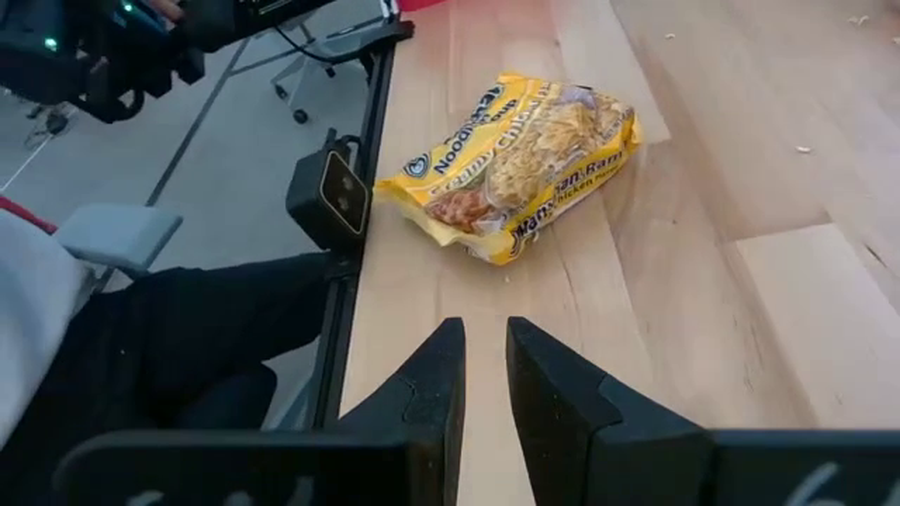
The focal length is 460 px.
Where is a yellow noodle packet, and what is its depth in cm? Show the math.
Position in the image: (544, 141)
Opposite edges: (431, 234), (596, 91)
Apparent span = sqrt((596 - 431)^2 + (234 - 91)^2) = 218 px
True span ≈ 12.1 cm
Distance = focal length * true span / apparent span = 460 * 12.1 / 218 = 25.5 cm
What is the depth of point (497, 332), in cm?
22.8
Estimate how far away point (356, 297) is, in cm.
27.6
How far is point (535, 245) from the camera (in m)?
0.25
